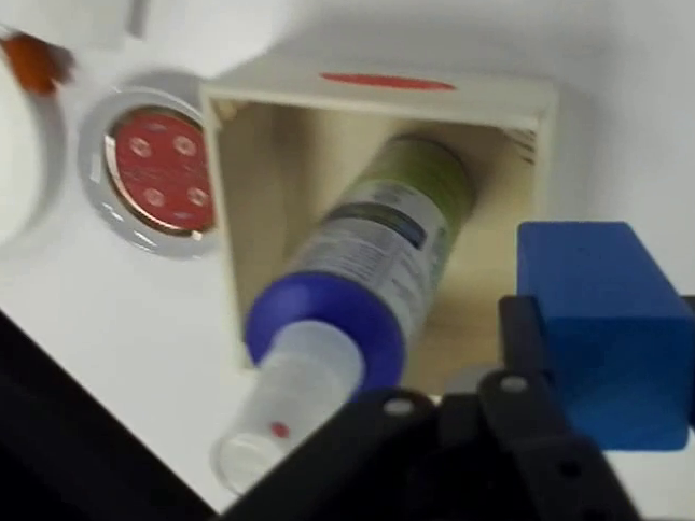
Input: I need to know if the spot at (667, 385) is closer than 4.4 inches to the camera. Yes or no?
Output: no
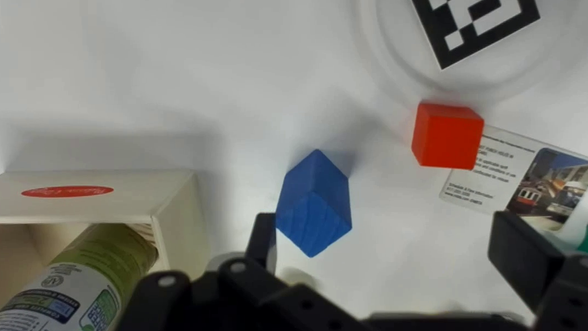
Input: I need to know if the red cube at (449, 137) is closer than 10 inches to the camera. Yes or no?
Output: yes
